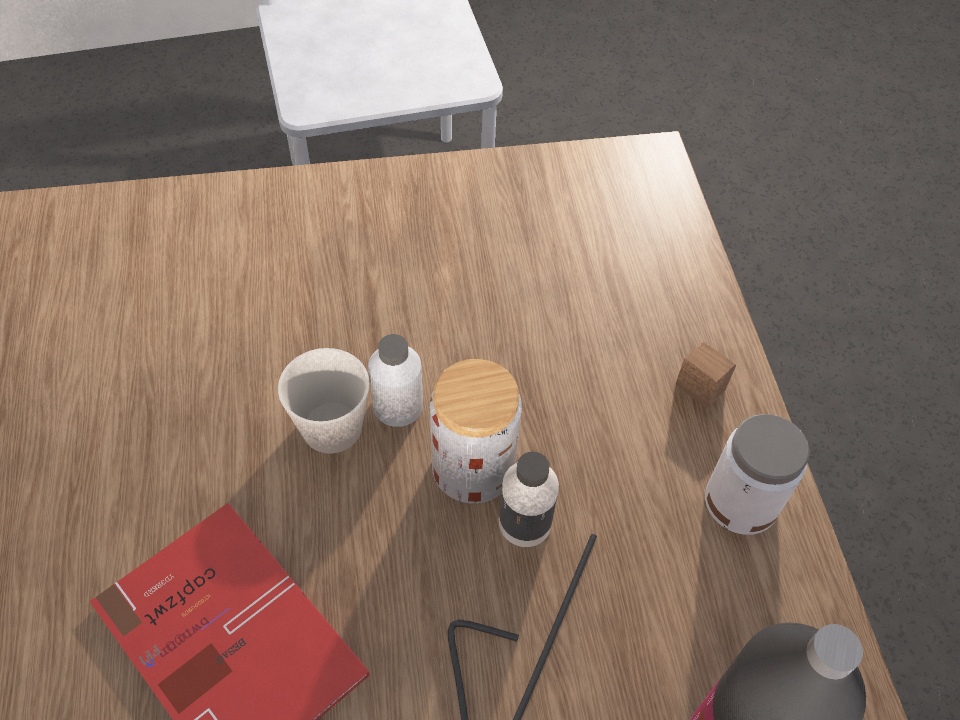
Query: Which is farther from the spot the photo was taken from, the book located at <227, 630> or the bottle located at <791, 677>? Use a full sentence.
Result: Comparing the bottle located at <791, 677> and the book located at <227, 630>, the more distant object is the book.
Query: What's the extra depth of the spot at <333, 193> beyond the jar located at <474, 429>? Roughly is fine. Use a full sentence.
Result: Measured from the camera, the spot at <333, 193> sits behind the jar located at <474, 429> by 36 centimeters.
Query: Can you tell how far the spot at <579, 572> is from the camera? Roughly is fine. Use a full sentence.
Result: The spot at <579, 572> has a depth from the camera of 95 centimeters.
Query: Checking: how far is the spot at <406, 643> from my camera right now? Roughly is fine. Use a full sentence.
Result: From where the picture was taken, the spot at <406, 643> is about 92 centimeters away.
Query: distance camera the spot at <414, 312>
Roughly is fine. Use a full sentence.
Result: The range from the camera to the spot at <414, 312> is 114 centimeters.
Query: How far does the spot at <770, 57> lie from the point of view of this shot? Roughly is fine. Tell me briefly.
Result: The spot at <770, 57> sits 270 centimeters from the camera.
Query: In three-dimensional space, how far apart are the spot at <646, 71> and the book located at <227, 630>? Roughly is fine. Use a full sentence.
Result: The direct distance between the spot at <646, 71> and the book located at <227, 630> works out to 215 centimeters.
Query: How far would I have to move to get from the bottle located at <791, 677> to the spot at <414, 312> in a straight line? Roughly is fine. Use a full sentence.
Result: The segment joining the bottle located at <791, 677> and the spot at <414, 312> has a length of 64 centimeters.
